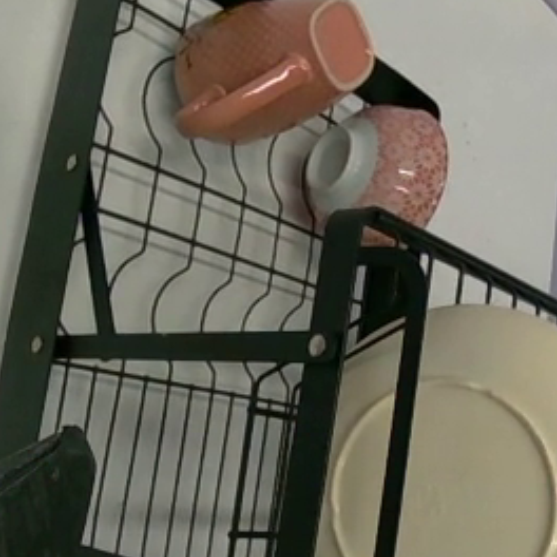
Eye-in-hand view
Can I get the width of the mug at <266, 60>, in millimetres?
About 75 millimetres.

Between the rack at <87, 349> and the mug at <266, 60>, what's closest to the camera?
The rack.

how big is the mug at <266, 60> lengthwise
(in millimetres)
About 119 millimetres.

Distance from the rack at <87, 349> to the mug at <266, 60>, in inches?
About 7.7 inches.

